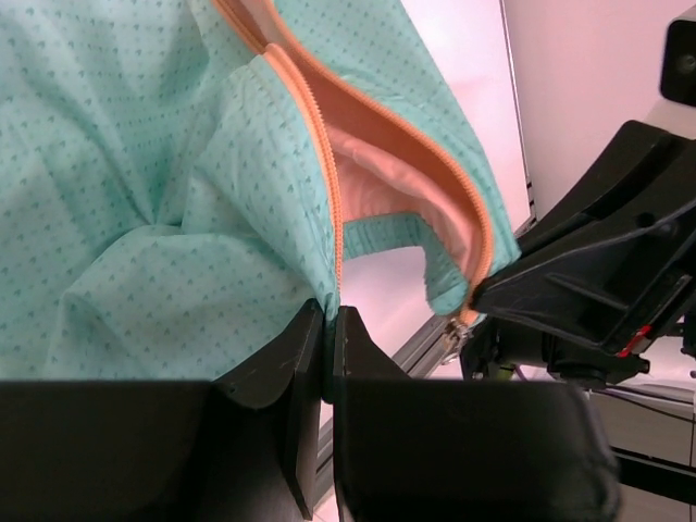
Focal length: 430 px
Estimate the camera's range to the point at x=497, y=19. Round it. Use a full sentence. From where the picture was taken, the point at x=497, y=19 is about 56 centimetres away.
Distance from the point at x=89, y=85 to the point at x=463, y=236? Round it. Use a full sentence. The 3D distance between the point at x=463, y=236 and the point at x=89, y=85 comes to 17 centimetres.
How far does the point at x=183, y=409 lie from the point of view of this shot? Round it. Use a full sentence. Relative to the camera, the point at x=183, y=409 sits at a depth of 3 centimetres.
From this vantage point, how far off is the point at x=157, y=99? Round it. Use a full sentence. The z-distance from the camera to the point at x=157, y=99 is 20 centimetres.
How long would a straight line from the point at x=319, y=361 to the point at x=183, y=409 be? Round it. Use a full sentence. The segment joining the point at x=319, y=361 and the point at x=183, y=409 has a length of 8 centimetres.
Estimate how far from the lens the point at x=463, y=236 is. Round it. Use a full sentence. From the lens, the point at x=463, y=236 is about 18 centimetres away.
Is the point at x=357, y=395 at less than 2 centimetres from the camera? No.
